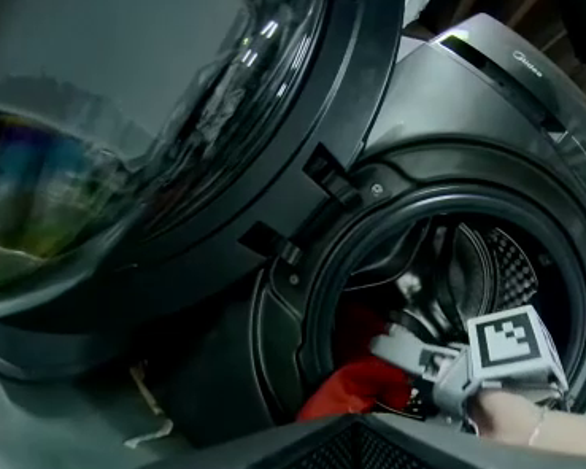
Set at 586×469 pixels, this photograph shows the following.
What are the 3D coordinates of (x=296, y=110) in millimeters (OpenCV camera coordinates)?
(0, -86, 168)

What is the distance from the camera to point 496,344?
13.9 centimetres

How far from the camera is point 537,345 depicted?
0.364 ft

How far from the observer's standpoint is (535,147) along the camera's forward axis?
0.601 feet

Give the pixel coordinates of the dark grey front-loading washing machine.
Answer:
[528,62]

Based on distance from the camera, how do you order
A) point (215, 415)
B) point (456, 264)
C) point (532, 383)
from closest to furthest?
point (532, 383) → point (215, 415) → point (456, 264)

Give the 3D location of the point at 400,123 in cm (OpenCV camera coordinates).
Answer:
(10.6, -12.1, 23.3)

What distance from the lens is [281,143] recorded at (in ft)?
0.58

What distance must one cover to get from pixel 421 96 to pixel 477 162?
9.4 centimetres

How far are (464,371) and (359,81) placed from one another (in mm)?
251

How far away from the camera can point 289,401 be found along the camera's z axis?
270 mm

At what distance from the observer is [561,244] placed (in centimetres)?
17.3

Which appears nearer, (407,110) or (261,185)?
(261,185)

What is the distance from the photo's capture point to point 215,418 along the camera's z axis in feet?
1.00

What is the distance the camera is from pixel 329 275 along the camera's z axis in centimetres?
26.6

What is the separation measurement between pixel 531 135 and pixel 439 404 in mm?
306

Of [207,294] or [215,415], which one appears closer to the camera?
[207,294]

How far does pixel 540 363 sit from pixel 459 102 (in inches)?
10.63
